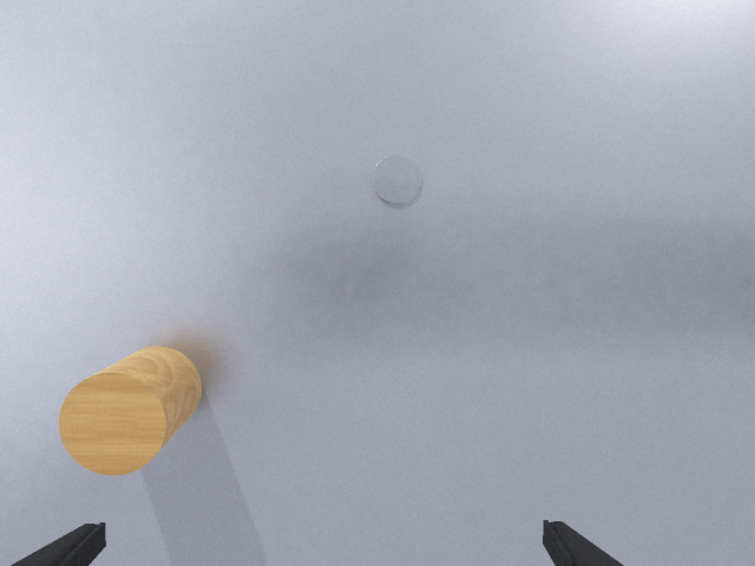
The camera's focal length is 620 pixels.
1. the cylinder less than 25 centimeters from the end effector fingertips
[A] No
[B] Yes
B
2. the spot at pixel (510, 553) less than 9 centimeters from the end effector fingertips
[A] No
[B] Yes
A
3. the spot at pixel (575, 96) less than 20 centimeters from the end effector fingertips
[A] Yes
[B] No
B
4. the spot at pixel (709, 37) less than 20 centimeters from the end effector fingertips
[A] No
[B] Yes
A
